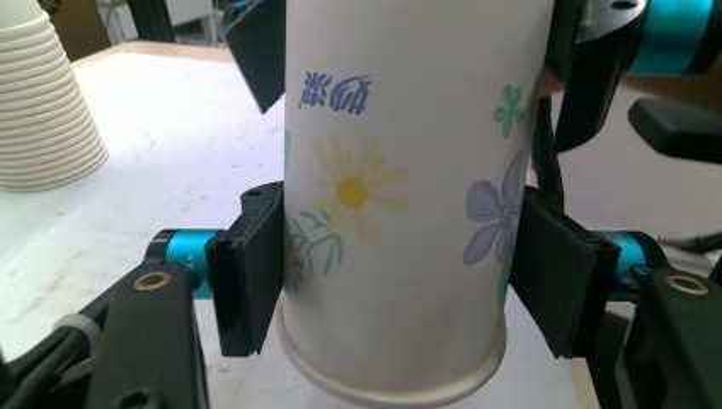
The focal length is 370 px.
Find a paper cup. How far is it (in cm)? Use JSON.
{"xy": [412, 72], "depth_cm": 6.5}
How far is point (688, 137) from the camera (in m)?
0.29
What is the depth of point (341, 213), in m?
0.08
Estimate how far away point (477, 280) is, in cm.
8.0
